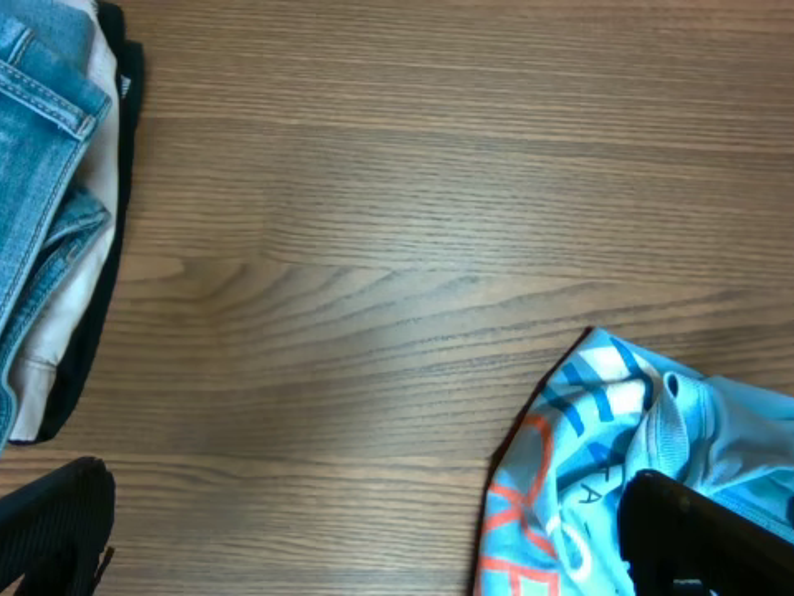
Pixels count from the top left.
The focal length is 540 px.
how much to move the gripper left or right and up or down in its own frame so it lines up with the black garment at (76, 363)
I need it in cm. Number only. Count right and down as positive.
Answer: [-17.1, 9.8]
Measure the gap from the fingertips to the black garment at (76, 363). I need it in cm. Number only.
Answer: 27.5
